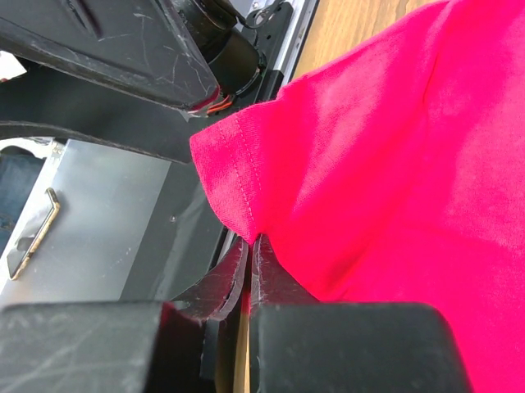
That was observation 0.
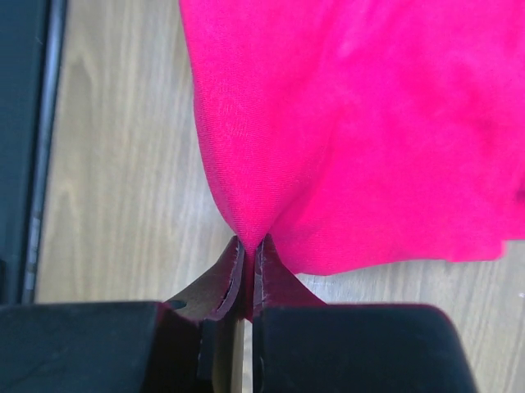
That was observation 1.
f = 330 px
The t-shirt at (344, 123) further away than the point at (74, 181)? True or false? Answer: False
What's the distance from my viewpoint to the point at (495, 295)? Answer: 232 millimetres
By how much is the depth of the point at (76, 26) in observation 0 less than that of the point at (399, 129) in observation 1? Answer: 133 millimetres
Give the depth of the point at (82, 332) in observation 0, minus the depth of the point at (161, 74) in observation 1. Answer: -216 millimetres
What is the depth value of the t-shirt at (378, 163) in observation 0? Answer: 195 millimetres
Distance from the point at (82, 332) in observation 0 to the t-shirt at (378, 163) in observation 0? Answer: 188 millimetres
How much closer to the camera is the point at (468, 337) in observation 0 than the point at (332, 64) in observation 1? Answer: 32 millimetres
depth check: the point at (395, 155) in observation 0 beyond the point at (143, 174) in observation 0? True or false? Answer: False
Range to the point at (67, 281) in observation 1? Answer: 273 millimetres
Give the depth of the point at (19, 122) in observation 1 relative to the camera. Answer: 265 millimetres
